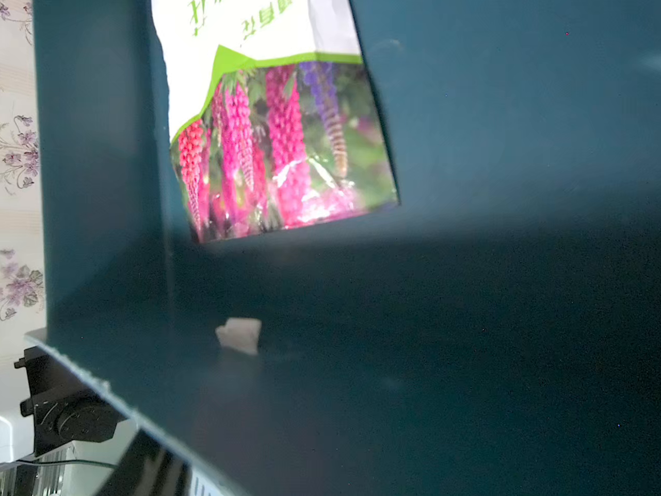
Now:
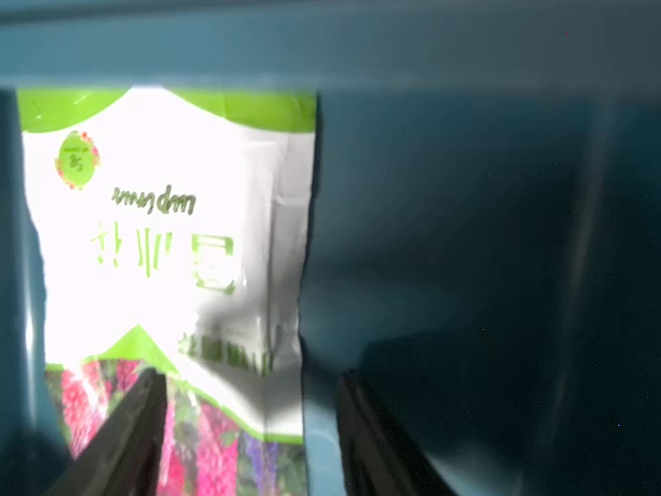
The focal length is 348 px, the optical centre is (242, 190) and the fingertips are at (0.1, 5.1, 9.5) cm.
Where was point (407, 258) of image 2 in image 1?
out of view
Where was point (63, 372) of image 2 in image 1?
[179, 138]
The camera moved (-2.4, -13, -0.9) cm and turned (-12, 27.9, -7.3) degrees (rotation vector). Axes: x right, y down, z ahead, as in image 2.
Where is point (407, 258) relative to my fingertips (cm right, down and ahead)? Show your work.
In image 1: out of view, so can't triangulate
Depth by eye ≈ 9.1 cm
Right of the camera = (x − centre x) × depth / focal length = (407 − 242) × 9.1 / 348 = 4.3 cm
Down from the camera = (y − centre y) × depth / focal length = (258 − 190) × 9.1 / 348 = 1.8 cm
From the fingertips = (right, down, depth) − fingertips = (4.3, 1.8, 9.1) − (0.1, 5.1, 9.5) = (4.2, -3.3, -0.4) cm
Would closing now pinch that exact spot? no
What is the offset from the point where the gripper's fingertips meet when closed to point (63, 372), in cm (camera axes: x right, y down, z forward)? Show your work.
In image 1: (179, 138)
Lens distortion: small
Corrected for the turn = (179, 138) rotated by (12, -27.9, 7.3) degrees = (-28, 11)
Parallax in y = 11 − 372 = -361 px
Pixels from centre = 11 − 190 = -179 px
Depth = (focal length × move down − pixels from centre × move ahead) / parallax = (348 × (-13) − (-179) × (-0.9)) / (-361) = (-4524 − 161.1) / (-361) = -4685.1 / (-361) = 13.0 cm
Right of the camera ≈ -6.7 cm
Down from the camera ≈ 6.4 cm
From the fingertips = (right, down, depth) − fingertips = (-6.7, 6.4, 13.0) − (0.1, 5.1, 9.5) = (-6.8, 1.3, 3.5) cm
Would closing now pinch that exact spot? no
